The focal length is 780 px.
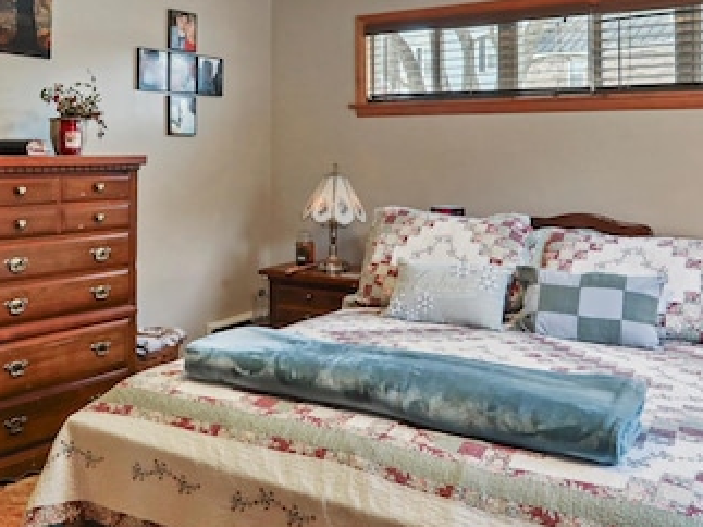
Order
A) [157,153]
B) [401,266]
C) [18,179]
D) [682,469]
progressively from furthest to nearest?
[157,153]
[401,266]
[18,179]
[682,469]

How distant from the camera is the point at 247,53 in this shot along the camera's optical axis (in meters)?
4.72

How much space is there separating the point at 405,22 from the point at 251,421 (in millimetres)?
3008

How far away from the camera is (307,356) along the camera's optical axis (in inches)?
92.0

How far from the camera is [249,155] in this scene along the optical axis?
4.83 meters

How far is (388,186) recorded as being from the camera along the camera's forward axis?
460 centimetres

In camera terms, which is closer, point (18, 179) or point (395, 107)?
point (18, 179)

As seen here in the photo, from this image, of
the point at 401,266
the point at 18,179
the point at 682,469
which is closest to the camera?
the point at 682,469

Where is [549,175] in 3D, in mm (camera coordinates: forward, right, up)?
(4188, 983, 464)

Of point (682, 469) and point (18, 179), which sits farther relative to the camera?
point (18, 179)

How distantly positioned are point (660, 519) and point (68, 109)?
102 inches

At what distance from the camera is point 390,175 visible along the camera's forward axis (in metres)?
4.59

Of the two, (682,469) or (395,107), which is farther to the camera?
(395,107)

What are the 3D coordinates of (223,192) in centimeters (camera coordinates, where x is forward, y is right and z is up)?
(466, -78, 43)

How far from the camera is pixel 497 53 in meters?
4.30

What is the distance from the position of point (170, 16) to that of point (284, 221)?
1.52 meters

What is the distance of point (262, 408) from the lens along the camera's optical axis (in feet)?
7.25

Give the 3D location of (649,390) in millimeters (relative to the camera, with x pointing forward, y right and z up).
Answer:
(2531, 846, -356)

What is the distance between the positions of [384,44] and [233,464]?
3.15m

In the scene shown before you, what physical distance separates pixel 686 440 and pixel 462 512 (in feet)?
2.11

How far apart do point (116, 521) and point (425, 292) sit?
1.62 m

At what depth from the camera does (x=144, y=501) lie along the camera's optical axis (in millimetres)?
2185

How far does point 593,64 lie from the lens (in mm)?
4098
